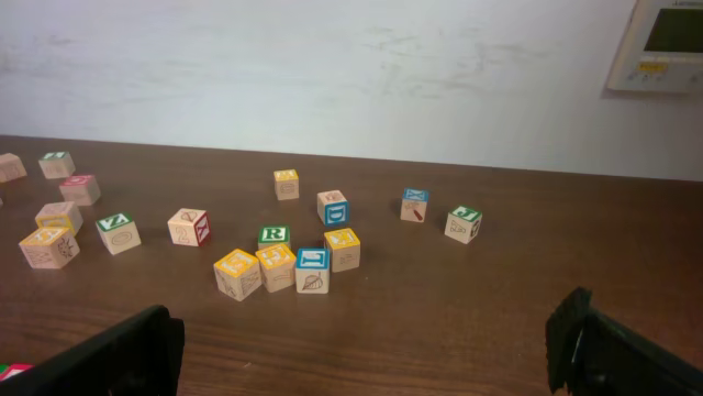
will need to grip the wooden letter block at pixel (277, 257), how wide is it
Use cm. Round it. Around 3cm
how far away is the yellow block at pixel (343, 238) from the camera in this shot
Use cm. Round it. Around 37cm
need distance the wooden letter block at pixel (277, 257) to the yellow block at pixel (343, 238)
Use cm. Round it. Around 7cm
